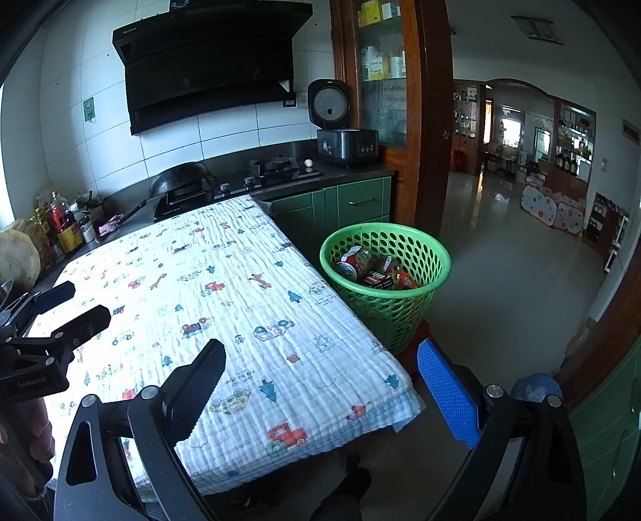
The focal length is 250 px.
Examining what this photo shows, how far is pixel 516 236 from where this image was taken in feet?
6.923

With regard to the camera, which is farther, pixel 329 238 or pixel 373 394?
pixel 329 238

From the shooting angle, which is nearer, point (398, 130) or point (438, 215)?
point (398, 130)

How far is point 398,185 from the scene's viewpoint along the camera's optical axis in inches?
46.46

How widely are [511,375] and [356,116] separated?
1.709 meters

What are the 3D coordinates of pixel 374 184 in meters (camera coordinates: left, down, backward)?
(-0.264, -0.423, -1.112)

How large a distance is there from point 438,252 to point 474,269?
1549 millimetres

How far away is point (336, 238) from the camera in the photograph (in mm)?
558

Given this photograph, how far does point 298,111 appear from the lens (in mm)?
1237

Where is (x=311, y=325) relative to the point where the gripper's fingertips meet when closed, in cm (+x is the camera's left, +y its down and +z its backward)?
(1.2, 3.3, -19.4)

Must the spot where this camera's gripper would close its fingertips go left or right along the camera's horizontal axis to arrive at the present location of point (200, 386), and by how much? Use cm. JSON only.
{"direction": "left", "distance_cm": 4.7}

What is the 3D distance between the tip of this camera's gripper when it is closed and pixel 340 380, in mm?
149

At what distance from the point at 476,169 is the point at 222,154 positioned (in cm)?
502.3

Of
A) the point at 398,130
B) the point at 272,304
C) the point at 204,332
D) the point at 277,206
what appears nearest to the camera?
the point at 204,332

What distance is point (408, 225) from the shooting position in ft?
4.047

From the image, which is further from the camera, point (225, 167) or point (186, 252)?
point (225, 167)

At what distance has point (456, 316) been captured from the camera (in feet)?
4.353

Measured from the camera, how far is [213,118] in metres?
1.041

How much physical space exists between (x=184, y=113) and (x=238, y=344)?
121.9 cm

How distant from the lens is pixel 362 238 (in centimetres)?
60.4

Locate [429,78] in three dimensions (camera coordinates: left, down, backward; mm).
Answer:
(-499, -879, -775)

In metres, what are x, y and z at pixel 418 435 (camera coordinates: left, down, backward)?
(-0.407, 0.663, -0.790)

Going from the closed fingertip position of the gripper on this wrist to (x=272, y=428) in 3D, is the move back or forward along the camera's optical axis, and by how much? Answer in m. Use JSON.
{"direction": "forward", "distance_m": 0.079}

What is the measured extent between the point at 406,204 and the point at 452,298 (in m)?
0.723

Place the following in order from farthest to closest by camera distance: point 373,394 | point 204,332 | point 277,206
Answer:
1. point 277,206
2. point 204,332
3. point 373,394

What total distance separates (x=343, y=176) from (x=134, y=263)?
87.4 cm

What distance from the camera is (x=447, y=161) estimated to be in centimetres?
109.6
